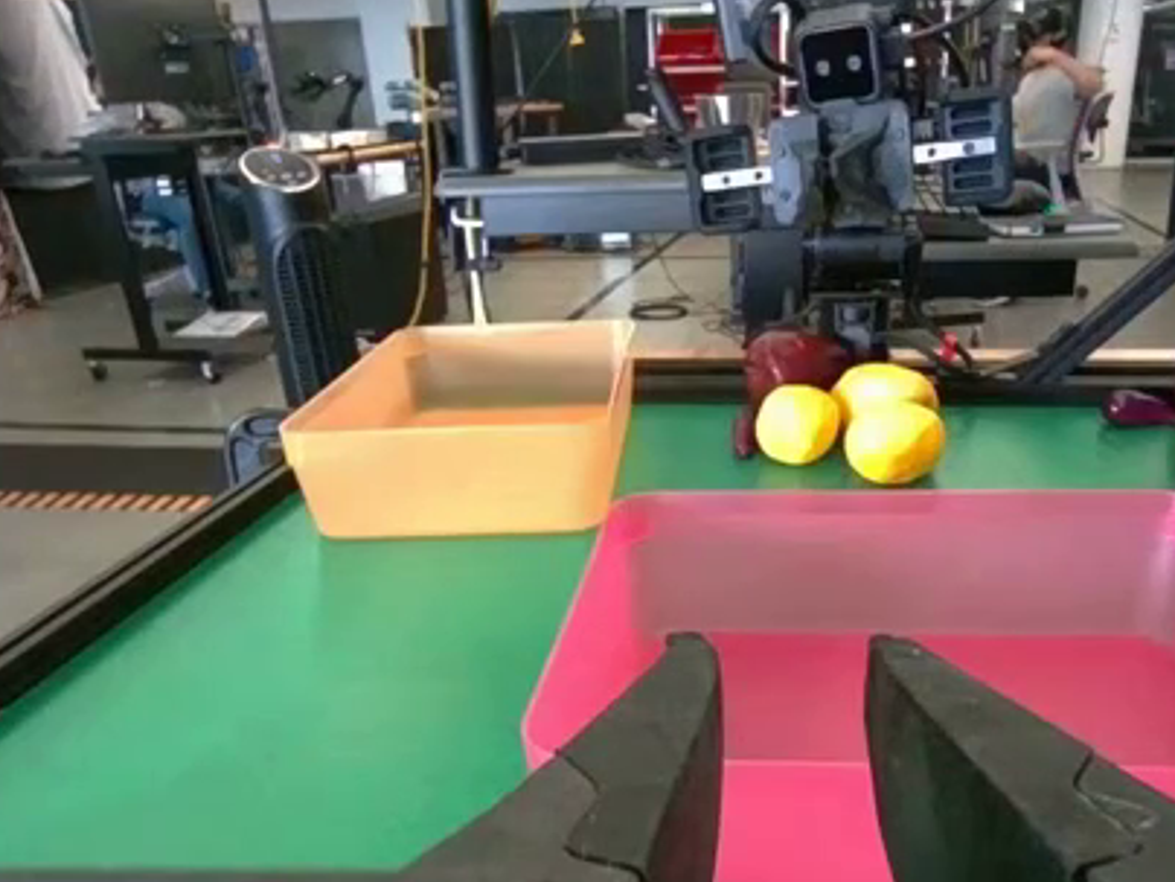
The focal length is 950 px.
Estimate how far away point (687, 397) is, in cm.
78.8
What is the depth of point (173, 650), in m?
0.446
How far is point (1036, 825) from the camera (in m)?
0.064
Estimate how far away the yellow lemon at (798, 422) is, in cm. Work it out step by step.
True size ≈ 5.2 cm
Opposite edges: (798, 385), (798, 464)
Size in the image = 464 - 385 = 79 px
Distance = focal length · true size / size in the image = 950 · 5.2 / 79 = 62.5 cm
